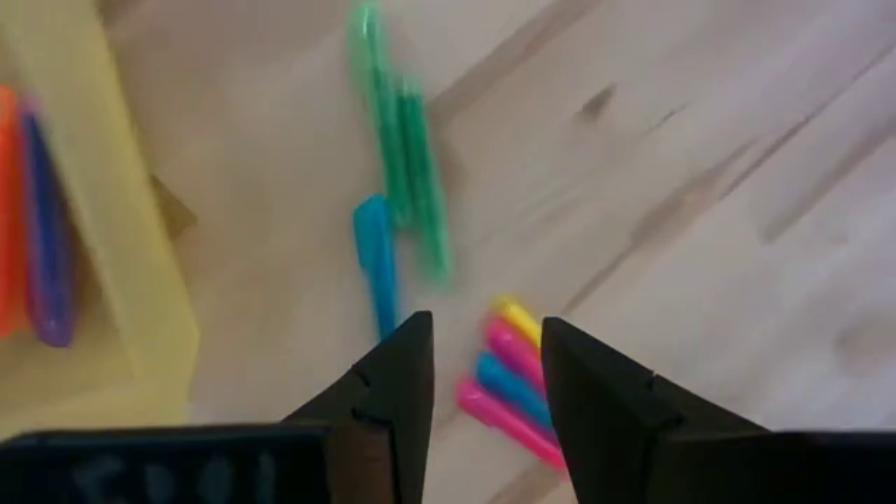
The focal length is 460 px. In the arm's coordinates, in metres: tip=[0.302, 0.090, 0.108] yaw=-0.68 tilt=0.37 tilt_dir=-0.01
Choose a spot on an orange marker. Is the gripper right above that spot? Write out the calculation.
Orange marker: at (17, 242)
Where the gripper would land: (411, 274)
Error right in the image ≈ -0.142 m
Error up in the image ≈ 0.018 m
Image right, in the arm's axes = (cos(yaw), sin(yaw)) = (cos(-0.68), sin(-0.68)) = (0.778, -0.629)
Image up, in the arm's axes = (-sin(yaw), cos(yaw)) = (0.629, 0.778)
Move = error right × image right + error up × image up = -0.142 × (0.778, -0.629) + 0.018 × (0.629, 0.778) = (-0.099, 0.103) m
New position = tip + move = (0.302, 0.090) + (-0.099, 0.103) = (0.203, 0.193) m
Length of the move = √((-0.099)² + 0.103²) = 0.143 m
Lined up (within 0.02 m)? 0.143 ≥ 0.02, so no
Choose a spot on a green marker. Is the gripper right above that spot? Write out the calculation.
Green marker: at (434, 240)
Where the gripper would land: (411, 274)
Error right in the image ≈ 0.009 m
Error up in the image ≈ 0.015 m
Image right, in the arm's axes = (cos(yaw), sin(yaw)) = (cos(-0.68), sin(-0.68)) = (0.778, -0.629)
Image up, in the arm's axes = (-sin(yaw), cos(yaw)) = (0.629, 0.778)
Move = error right × image right + error up × image up = 0.009 × (0.778, -0.629) + 0.015 × (0.629, 0.778) = (0.016, 0.006) m
New position = tip + move = (0.302, 0.090) + (0.016, 0.006) = (0.318, 0.096) m
Length of the move = √(0.016² + 0.006²) = 0.017 m
Lined up (within 0.02 m)? 0.017 < 0.02, so yes
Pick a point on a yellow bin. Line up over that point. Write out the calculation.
Yellow bin: at (109, 382)
Where the gripper would land: (411, 274)
Error right in the image ≈ -0.121 m
Error up in the image ≈ -0.039 m
Image right, in the arm's axes = (cos(yaw), sin(yaw)) = (cos(-0.68), sin(-0.68)) = (0.778, -0.629)
Image up, in the arm's axes = (-sin(yaw), cos(yaw)) = (0.629, 0.778)
Move = error right × image right + error up × image up = -0.121 × (0.778, -0.629) + (-0.039) × (0.629, 0.778) = (-0.119, 0.046) m
New position = tip + move = (0.302, 0.090) + (-0.119, 0.046) = (0.183, 0.136) m
Length of the move = √((-0.119)² + 0.046²) = 0.128 m
Lined up already (within 0.02 m)? 0.128 ≥ 0.02, so no
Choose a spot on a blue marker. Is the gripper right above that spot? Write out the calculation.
Blue marker: at (371, 214)
Where the gripper would land: (411, 274)
Error right in the image ≈ -0.018 m
Error up in the image ≈ 0.027 m
Image right, in the arm's axes = (cos(yaw), sin(yaw)) = (cos(-0.68), sin(-0.68)) = (0.778, -0.629)
Image up, in the arm's axes = (-sin(yaw), cos(yaw)) = (0.629, 0.778)
Move = error right × image right + error up × image up = -0.018 × (0.778, -0.629) + 0.027 × (0.629, 0.778) = (0.003, 0.032) m
New position = tip + move = (0.302, 0.090) + (0.003, 0.032) = (0.305, 0.122) m
Length of the move = √(0.003² + 0.032²) = 0.032 m
Lined up (within 0.02 m)? 0.032 ≥ 0.02, so no
